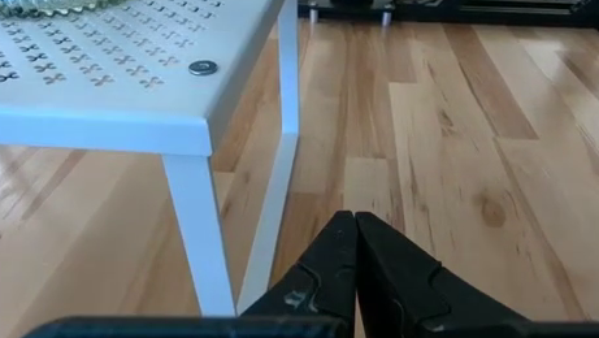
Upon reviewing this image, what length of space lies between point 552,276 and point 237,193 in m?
0.221

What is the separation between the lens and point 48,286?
0.845 ft

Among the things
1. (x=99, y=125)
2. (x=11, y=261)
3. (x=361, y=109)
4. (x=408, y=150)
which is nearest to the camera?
(x=99, y=125)

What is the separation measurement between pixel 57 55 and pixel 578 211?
0.333 m

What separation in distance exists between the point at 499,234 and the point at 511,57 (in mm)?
319

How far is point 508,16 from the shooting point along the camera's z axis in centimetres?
59.5

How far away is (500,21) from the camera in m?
0.599

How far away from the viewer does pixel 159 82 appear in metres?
0.133

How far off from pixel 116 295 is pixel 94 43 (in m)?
0.156

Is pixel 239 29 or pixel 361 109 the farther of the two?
pixel 361 109

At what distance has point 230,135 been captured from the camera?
38.3 centimetres

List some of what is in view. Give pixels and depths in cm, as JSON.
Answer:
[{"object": "box leg", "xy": [199, 234], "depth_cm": 14.9}]

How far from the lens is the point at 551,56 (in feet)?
1.683

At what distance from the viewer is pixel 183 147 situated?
12.3cm

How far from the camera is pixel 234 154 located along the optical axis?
362 mm

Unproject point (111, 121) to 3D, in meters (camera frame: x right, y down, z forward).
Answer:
(-0.053, -0.013, 0.119)

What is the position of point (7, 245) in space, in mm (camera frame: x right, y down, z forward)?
(-194, 50, 285)

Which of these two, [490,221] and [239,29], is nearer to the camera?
[239,29]
